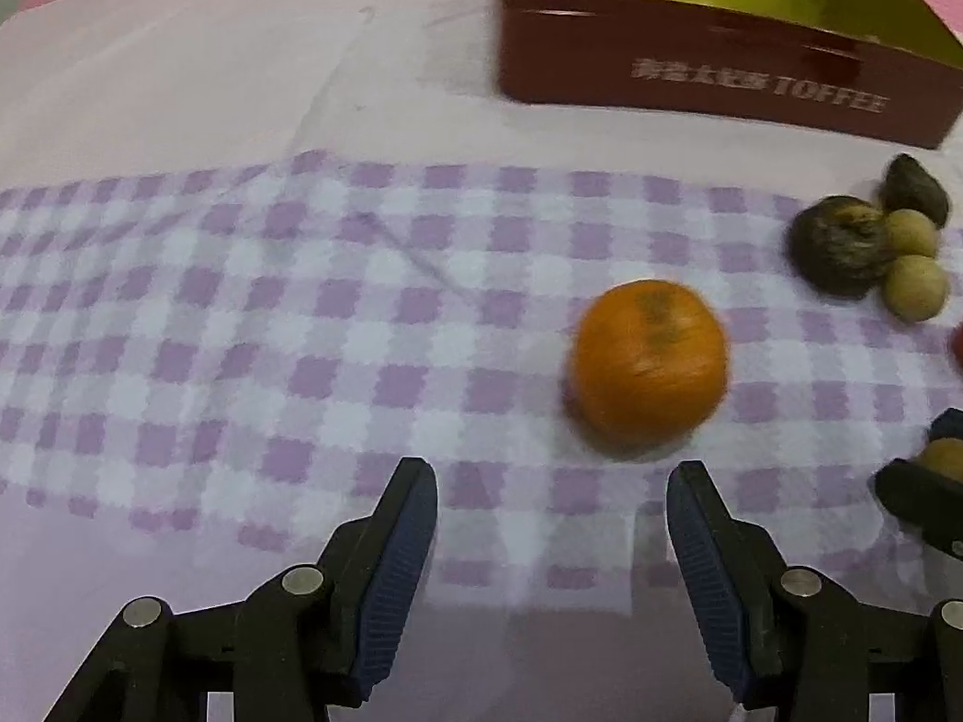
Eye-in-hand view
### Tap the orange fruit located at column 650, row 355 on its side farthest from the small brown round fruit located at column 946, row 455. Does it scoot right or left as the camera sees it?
right

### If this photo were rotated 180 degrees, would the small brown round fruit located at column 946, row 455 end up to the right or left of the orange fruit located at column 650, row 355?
left

